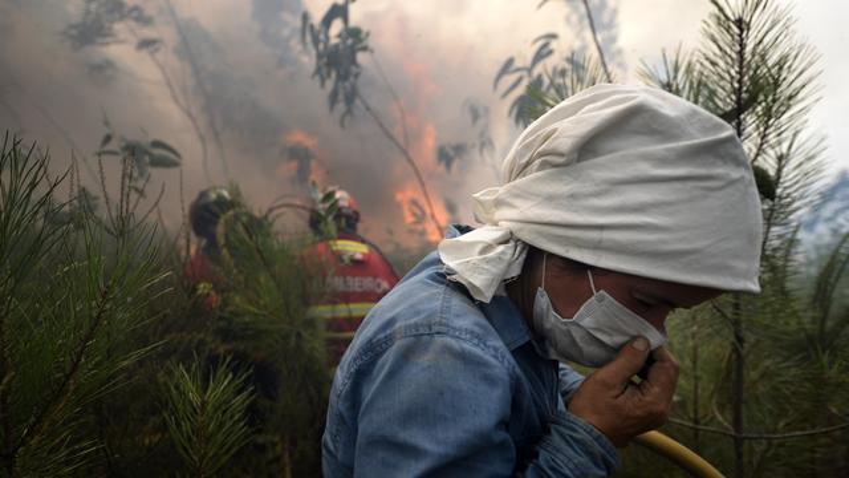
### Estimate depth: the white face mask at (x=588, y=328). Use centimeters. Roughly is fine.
56cm.

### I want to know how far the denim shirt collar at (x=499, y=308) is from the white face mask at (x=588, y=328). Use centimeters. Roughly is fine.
8cm.

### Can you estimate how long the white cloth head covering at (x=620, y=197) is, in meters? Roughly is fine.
0.26m.

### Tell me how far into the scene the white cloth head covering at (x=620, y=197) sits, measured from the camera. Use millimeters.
518mm.

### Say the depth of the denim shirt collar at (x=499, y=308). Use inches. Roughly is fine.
22in.

